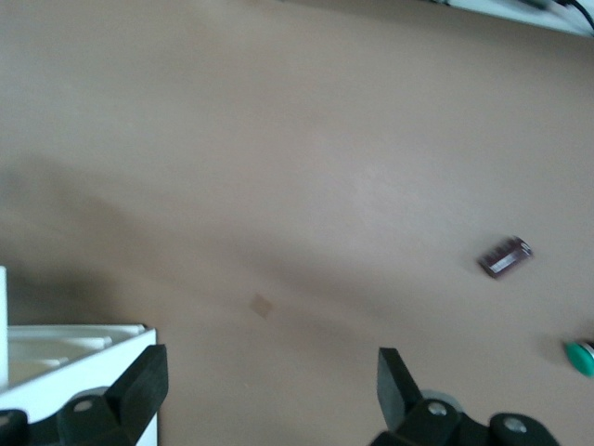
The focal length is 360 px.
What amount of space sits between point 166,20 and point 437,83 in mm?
402

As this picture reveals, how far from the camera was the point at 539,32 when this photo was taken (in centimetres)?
43.9

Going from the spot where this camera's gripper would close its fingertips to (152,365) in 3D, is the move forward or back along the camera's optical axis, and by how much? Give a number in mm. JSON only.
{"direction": "back", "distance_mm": 29}

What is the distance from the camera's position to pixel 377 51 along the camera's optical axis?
475 mm

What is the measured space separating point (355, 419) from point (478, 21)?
541 mm

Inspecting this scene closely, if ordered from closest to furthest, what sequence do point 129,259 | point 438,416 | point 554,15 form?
point 438,416 → point 554,15 → point 129,259

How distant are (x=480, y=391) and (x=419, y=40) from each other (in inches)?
17.99

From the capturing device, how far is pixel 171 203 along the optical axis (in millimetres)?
528

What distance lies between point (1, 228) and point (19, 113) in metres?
0.189

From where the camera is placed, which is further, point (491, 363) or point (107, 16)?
point (107, 16)

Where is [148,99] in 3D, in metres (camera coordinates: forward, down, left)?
(0.536, -0.187, 0.227)

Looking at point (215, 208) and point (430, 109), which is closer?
point (430, 109)

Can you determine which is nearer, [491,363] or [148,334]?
[491,363]

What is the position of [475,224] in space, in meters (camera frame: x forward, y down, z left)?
(0.451, 0.000, -0.222)

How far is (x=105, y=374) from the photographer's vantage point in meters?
0.420

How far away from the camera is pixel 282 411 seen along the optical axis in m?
0.496

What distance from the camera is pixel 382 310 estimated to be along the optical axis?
0.471 m

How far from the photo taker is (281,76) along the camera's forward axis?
1.636 feet

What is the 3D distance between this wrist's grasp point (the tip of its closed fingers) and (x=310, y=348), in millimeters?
344

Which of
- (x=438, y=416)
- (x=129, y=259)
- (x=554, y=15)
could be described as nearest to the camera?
(x=438, y=416)

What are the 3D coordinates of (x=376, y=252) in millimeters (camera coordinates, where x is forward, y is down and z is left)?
(473, 37, -101)

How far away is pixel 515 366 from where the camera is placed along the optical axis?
0.442 m

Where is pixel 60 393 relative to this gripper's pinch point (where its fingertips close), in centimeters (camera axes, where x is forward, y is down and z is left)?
(19.6, 11.1, 23.1)

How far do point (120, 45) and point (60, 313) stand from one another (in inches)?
16.85

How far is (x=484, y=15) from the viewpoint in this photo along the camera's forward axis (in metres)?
0.451

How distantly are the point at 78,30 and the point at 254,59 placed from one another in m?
0.299

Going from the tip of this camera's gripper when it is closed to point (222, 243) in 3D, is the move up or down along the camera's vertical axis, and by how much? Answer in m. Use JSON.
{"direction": "up", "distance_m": 0.032}
